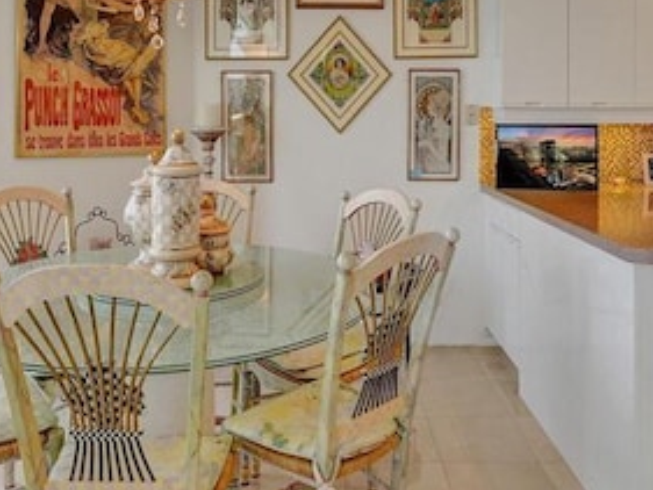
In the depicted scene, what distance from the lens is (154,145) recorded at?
3637 mm

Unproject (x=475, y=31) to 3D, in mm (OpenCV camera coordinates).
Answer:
(877, -1271, 3612)

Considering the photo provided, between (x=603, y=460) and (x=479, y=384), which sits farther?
(x=479, y=384)

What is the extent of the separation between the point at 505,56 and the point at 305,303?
6.76 ft

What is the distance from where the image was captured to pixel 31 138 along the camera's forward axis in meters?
3.13

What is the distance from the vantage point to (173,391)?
1.96 meters

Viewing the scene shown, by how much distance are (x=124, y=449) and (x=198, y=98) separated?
2662 mm

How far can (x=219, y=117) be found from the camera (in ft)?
12.3

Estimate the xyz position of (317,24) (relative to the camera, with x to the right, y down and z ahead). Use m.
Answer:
(-0.05, -1.32, 3.63)

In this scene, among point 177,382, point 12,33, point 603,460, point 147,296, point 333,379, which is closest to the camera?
point 147,296

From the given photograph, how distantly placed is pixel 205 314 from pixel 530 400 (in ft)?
7.05

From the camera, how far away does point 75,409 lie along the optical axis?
1462 mm

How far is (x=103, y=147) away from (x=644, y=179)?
3.03 metres

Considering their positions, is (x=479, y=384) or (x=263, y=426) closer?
(x=263, y=426)

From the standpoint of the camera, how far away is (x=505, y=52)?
3.33 metres

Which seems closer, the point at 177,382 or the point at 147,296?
the point at 147,296

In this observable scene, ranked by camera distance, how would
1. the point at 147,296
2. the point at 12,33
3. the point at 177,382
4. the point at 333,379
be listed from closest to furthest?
the point at 147,296, the point at 333,379, the point at 177,382, the point at 12,33

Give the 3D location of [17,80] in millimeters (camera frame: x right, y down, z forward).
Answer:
(-1506, -817, 3017)

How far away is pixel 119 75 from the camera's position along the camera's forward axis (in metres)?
3.41

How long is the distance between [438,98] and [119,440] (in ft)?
9.20

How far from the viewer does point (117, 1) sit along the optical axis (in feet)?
10.7

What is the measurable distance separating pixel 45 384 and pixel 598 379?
1851mm

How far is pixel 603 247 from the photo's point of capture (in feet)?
7.15
